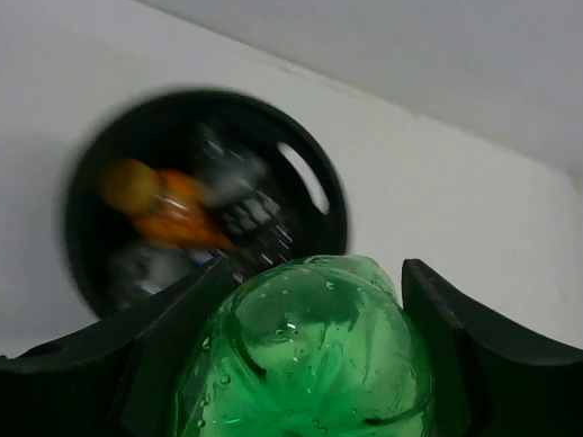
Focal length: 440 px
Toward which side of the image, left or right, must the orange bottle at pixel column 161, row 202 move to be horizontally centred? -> right
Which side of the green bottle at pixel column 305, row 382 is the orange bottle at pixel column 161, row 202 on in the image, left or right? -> left
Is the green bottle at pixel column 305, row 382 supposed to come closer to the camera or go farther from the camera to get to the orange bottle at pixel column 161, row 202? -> farther
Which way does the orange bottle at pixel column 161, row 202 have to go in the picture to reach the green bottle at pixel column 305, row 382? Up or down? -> down
